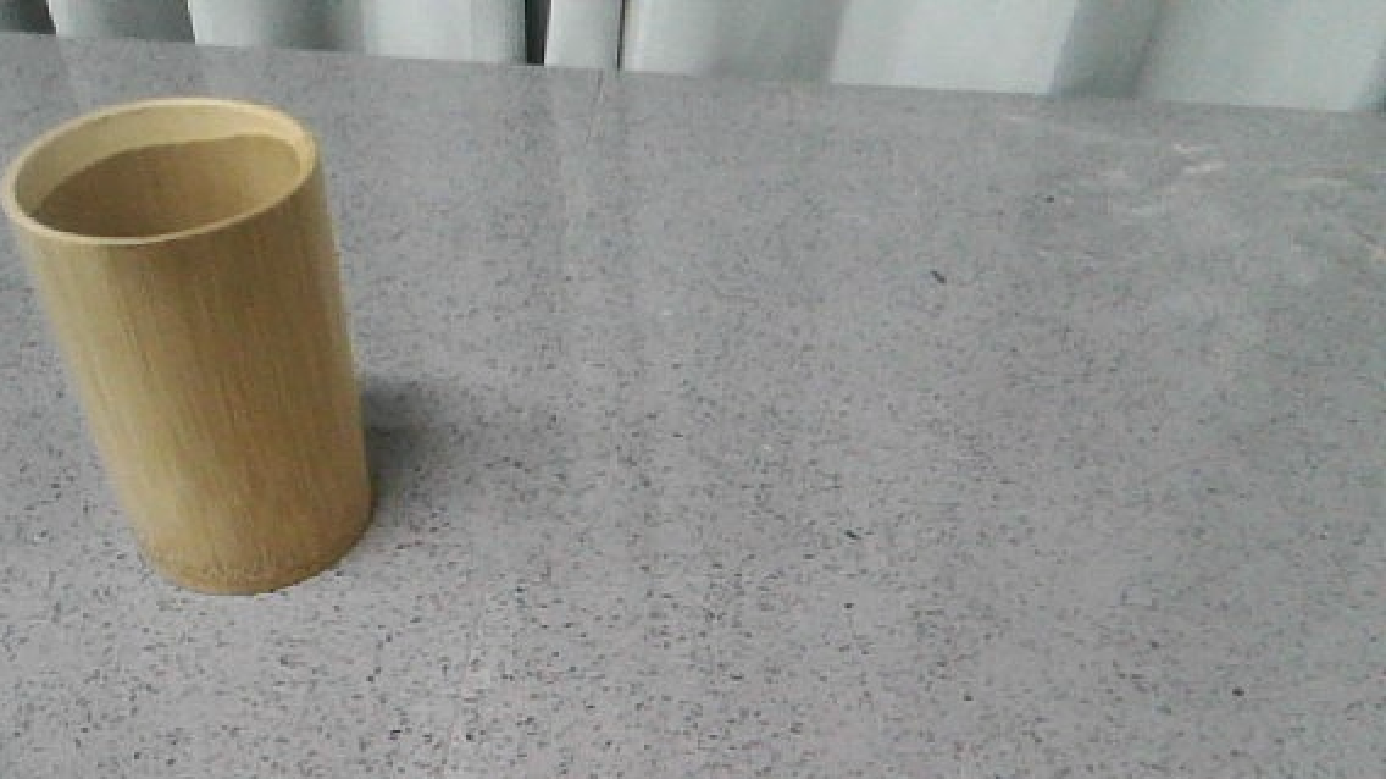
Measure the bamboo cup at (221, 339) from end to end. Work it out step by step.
Physical size ≈ 14.6 cm
Endpoints: (133, 103), (309, 574)
Size in the image = sqrt((309 - 133)^2 + (574 - 103)^2) = 503 px
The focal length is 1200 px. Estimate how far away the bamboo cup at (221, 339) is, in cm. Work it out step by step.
Distance = focal length * physical size / size in the image = 1200 * 14.6 / 503 = 34.8 cm
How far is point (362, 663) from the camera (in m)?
0.367
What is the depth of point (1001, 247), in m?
0.543
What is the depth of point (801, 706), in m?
0.358
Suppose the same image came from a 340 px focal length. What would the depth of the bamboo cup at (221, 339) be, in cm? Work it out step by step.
Distance = focal length * physical size / size in the image = 340 * 14.6 / 503 = 9.9 cm
